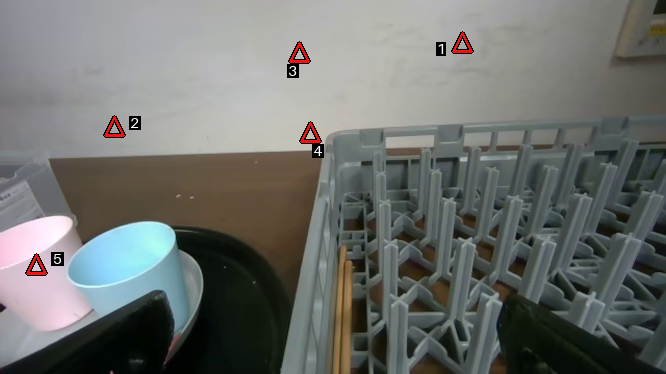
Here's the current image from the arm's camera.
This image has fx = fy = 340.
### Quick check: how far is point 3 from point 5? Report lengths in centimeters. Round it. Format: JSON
{"answer_cm": 45}

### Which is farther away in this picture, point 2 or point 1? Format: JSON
{"answer": "point 2"}

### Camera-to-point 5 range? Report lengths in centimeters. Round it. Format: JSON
{"answer_cm": 26}

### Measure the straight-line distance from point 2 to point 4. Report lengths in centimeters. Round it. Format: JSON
{"answer_cm": 39}

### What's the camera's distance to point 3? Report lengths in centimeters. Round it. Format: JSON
{"answer_cm": 56}

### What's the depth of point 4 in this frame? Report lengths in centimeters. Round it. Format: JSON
{"answer_cm": 62}

